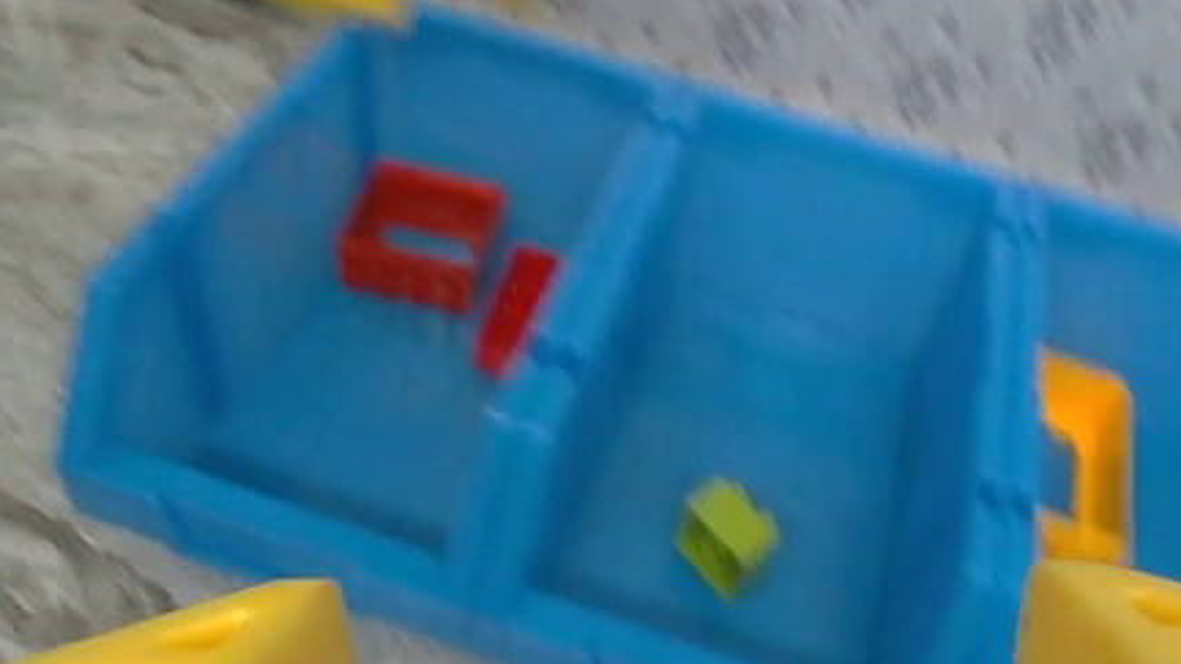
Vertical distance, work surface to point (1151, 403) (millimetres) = 22
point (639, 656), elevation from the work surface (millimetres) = 56
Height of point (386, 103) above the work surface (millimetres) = 67
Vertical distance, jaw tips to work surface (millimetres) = 299
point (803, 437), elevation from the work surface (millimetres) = 0
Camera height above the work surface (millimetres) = 387
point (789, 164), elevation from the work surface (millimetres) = 92
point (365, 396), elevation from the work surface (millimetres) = 0
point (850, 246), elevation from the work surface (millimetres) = 58
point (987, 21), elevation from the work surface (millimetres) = 88
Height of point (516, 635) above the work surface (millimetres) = 52
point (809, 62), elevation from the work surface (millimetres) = 27
